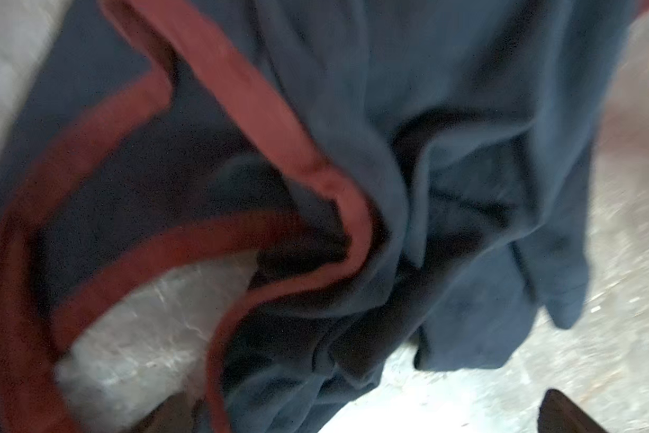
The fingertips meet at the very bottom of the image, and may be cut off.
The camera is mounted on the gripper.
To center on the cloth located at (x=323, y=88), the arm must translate left.
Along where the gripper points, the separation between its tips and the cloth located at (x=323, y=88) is 5.9 cm.
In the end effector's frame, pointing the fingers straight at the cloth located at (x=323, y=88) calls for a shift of 1.2 cm left and 6.8 cm up.
